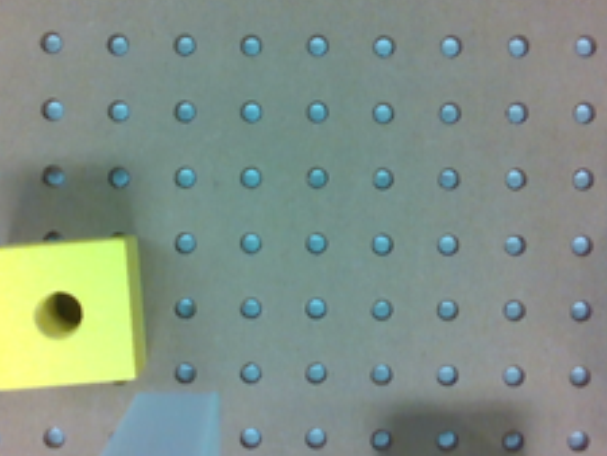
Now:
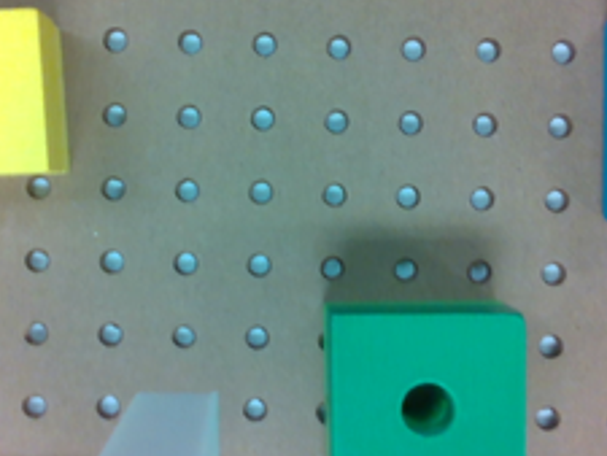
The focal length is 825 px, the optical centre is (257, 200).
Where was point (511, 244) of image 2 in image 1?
[540, 415]
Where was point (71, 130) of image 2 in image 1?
[147, 323]
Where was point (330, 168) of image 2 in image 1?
[377, 351]
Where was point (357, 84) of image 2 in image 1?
[399, 277]
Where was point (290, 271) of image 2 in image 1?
[343, 443]
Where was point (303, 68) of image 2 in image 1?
[351, 264]
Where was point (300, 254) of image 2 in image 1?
[352, 428]
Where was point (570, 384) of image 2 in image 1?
out of view
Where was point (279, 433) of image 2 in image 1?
out of view
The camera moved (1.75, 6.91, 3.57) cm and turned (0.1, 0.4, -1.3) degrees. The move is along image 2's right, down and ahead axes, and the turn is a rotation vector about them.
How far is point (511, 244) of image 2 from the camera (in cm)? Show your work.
Match in image 1: (540, 415)
Lens distortion: small
Without the rotation = (540, 415) rotated by (-0.1, -0.4, 1.3) degrees = (529, 422)
Disparity in y = 422 - 244 = 178 px
Pixels from centre = 422 - 200 = 222 px
Depth = (focal length · move down - pixels from centre · move ahead) / disparity = (825 · 6.91 - 222 · 3.57) / 178 = (5700.75 - 792.54) / 178 = 4908.21 / 178 = 27.6 cm
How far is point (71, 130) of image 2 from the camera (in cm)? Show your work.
Match in image 1: (147, 323)
Lens distortion: small
Without the rotation = (147, 323) rotated by (-0.1, -0.4, 1.3) degrees = (138, 322)
Disparity in y = 322 - 130 = 192 px
Pixels from centre = 322 - 200 = 122 px
Depth = (focal length · move down - pixels from centre · move ahead) / disparity = (825 · 6.91 - 122 · 3.57) / 192 = (5700.75 - 435.54) / 192 = 5265.21 / 192 = 27.4 cm
